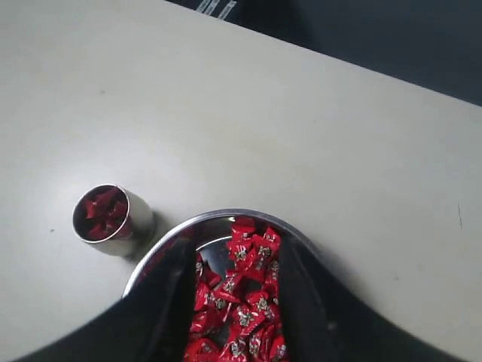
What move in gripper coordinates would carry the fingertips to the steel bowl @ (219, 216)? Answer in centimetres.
left 1.9 cm, then down 12.6 cm, then forward 26.7 cm
